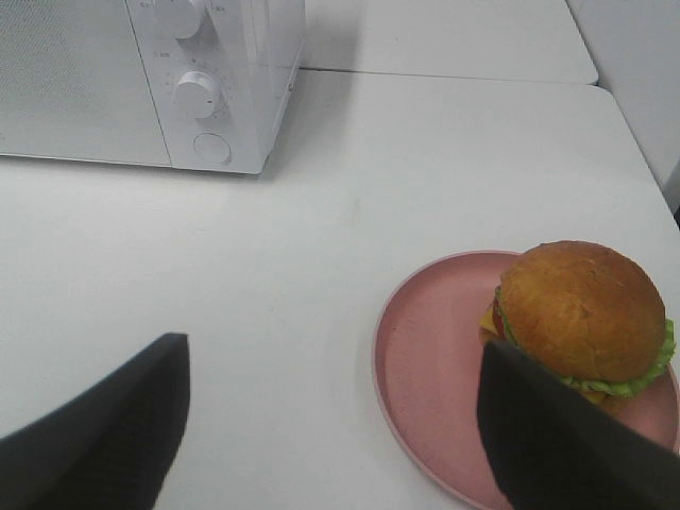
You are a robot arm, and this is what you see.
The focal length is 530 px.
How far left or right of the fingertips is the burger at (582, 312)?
Estimate: 136 mm to the right.

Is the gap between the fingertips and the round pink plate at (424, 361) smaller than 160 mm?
No.

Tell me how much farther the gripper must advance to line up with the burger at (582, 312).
154 mm ahead.

